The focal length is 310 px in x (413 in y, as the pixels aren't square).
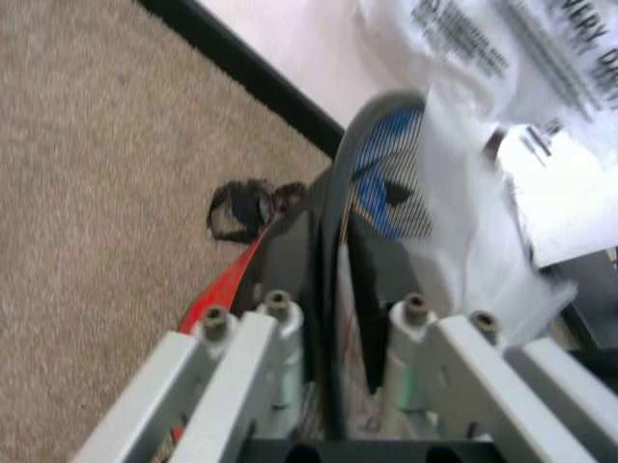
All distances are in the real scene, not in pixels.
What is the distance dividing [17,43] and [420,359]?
0.412 metres

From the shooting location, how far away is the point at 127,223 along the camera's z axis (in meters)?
0.322

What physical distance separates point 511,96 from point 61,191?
1.498 feet

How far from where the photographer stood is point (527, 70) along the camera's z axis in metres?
0.310

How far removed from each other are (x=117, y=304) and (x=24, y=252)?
0.080 meters

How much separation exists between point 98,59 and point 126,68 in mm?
27

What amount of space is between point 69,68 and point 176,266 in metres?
0.189

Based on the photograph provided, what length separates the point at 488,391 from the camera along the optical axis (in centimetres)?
6.2

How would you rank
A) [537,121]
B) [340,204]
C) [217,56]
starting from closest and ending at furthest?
[340,204] → [537,121] → [217,56]

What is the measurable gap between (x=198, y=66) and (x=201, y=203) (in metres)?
0.144

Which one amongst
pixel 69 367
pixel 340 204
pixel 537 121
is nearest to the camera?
pixel 340 204

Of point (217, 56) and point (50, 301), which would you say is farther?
point (217, 56)

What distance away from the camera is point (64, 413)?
0.856 ft

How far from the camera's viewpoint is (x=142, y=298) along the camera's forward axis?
1.035 feet

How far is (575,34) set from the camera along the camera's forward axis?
285mm

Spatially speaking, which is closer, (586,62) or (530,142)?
(586,62)

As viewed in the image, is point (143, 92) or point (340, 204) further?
point (143, 92)

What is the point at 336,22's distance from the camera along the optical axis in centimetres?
36.3

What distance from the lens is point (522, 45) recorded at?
0.970 feet

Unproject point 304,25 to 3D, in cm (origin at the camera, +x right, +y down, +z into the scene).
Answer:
(-0.4, -18.7, 37.4)

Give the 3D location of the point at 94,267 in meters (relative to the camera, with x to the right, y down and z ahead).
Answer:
(-0.205, 0.025, 0.296)

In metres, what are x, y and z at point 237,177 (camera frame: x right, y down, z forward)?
(-0.094, -0.055, 0.413)

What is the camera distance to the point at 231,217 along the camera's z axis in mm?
392
